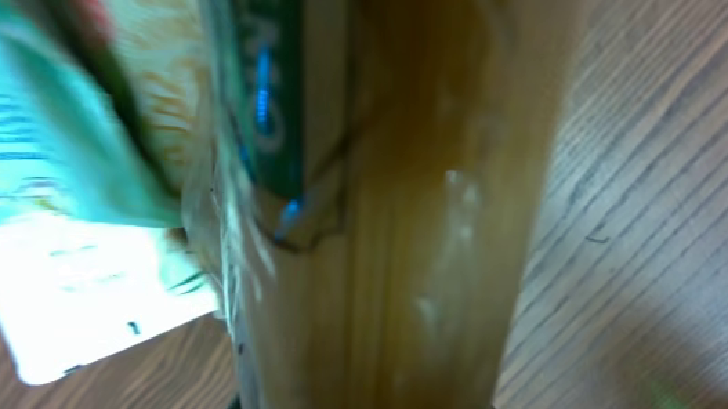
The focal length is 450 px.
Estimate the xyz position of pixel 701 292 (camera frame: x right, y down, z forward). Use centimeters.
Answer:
(15.7, 4.1, 21.0)

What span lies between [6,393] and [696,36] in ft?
1.08

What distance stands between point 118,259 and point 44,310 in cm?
3.1

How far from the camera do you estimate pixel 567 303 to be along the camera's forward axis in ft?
0.68

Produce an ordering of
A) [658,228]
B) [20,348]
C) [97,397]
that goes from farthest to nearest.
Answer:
[97,397] > [658,228] > [20,348]

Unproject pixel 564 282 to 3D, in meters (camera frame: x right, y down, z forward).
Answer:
(0.090, 0.035, 0.203)

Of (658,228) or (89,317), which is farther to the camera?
(658,228)

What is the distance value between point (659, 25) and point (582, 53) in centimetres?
2.9

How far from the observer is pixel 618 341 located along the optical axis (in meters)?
0.22

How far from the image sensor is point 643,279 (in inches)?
8.06

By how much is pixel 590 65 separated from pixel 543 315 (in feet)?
0.37

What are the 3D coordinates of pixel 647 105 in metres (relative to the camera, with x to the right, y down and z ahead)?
(0.108, -0.038, 0.169)

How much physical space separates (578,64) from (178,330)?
7.78 inches

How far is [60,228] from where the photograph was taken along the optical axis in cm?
13.8

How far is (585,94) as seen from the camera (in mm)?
166

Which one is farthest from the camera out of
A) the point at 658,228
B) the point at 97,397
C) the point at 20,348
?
the point at 97,397

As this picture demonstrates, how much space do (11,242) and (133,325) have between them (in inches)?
2.13

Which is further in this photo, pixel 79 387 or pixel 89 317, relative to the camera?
pixel 79 387

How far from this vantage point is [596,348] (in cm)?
22.1

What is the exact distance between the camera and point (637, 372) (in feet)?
0.75

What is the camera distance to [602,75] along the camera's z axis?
0.536ft

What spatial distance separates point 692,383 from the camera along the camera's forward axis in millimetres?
234
